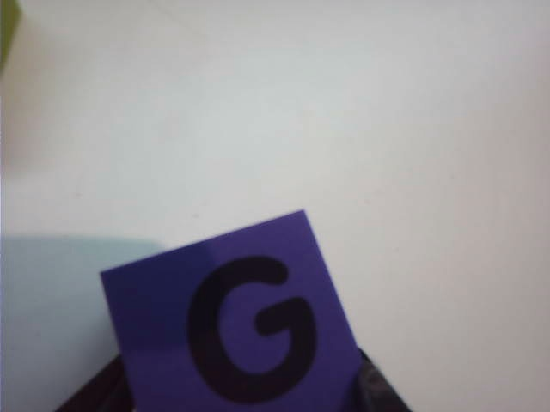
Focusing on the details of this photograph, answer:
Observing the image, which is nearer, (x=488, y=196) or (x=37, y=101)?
(x=37, y=101)

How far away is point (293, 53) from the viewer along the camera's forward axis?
0.18m

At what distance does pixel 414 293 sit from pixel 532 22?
194 mm

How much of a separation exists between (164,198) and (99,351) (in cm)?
5.3

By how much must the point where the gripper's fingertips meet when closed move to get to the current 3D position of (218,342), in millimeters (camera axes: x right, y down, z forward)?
(-5, -9, -10)

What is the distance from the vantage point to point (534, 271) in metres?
0.18

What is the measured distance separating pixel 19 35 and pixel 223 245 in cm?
12.1

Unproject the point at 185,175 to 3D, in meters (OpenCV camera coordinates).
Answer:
(-0.036, -0.012, 0.145)

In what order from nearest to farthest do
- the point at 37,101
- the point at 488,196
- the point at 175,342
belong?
the point at 175,342
the point at 37,101
the point at 488,196

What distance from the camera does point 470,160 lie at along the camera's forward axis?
0.620 feet

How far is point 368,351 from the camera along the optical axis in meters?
0.15

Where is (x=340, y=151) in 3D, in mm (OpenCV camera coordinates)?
(25, -24, 169)

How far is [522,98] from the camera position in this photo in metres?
0.21

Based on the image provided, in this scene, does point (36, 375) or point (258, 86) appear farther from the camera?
point (258, 86)

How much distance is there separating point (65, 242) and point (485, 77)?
0.696 ft

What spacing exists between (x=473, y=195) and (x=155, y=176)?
14.1cm

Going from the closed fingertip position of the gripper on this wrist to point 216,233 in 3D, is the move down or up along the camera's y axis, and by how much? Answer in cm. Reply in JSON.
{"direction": "up", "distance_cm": 2.8}

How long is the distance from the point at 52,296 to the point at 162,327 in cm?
6.0

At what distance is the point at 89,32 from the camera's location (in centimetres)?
15.1

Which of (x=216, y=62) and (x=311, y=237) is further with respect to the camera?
(x=216, y=62)

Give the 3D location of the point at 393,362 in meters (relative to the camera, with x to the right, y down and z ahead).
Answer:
(0.042, 0.059, 0.147)

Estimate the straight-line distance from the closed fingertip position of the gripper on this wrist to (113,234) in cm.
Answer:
6.7

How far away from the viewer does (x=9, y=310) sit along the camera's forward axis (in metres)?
0.12

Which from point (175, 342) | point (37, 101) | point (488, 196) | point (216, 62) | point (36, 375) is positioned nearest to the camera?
point (175, 342)

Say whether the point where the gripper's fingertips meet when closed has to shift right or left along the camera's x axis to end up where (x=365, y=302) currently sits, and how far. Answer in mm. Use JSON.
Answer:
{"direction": "right", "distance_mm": 41}

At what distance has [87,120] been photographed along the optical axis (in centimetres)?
14.1

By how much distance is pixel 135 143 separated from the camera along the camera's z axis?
143mm
